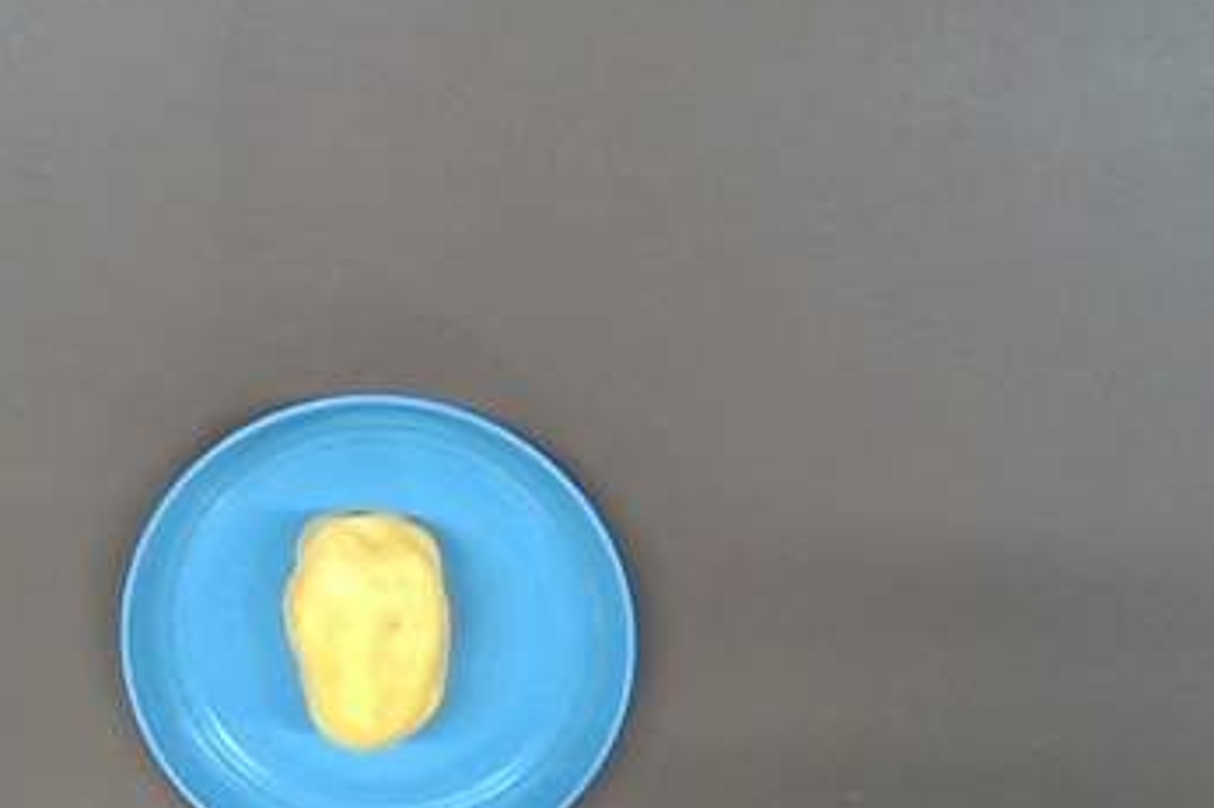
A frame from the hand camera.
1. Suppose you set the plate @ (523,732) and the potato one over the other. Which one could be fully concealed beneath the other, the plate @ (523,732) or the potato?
the potato
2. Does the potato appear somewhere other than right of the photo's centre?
yes
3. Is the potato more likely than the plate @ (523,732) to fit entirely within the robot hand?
yes
